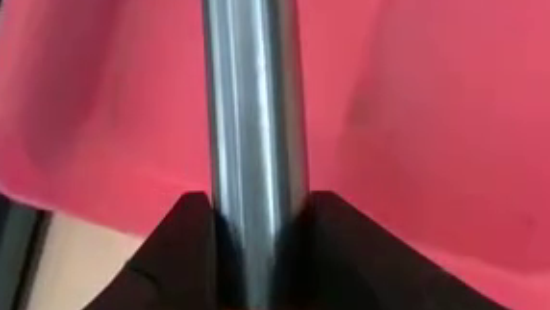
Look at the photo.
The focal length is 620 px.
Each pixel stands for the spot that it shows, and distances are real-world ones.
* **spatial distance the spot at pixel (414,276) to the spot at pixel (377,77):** 14.1 cm.
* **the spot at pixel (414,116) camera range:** 20.9 cm.
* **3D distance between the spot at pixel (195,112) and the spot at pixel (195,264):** 14.6 cm.
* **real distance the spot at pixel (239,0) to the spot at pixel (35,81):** 10.7 cm.
